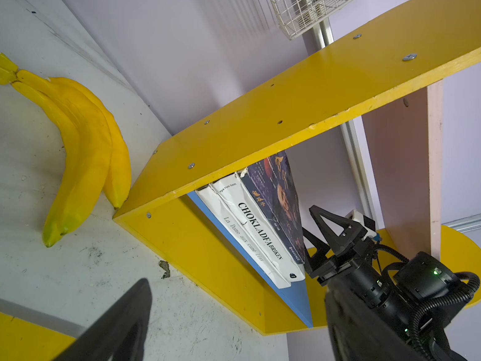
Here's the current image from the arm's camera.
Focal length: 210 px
Between saying the yellow banana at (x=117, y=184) is on the photo's right and saying it is on the photo's left, which is accurate, the second or the first? the second
Is pulling the navy book at (x=266, y=178) to the right in the photo a way to move it away from the yellow banana? yes
